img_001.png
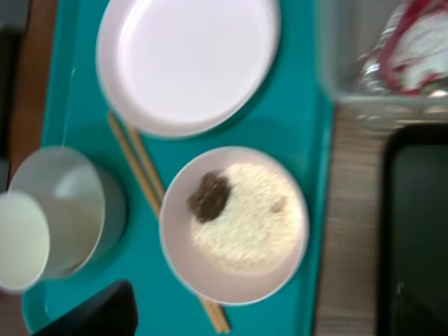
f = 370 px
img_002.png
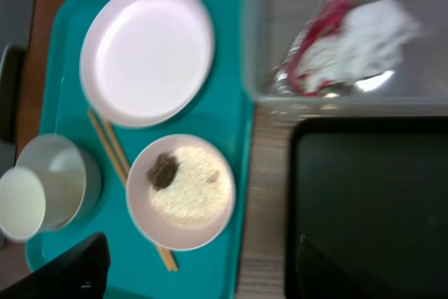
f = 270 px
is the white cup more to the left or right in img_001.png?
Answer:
Left
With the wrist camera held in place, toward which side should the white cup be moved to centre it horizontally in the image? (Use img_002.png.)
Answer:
Right
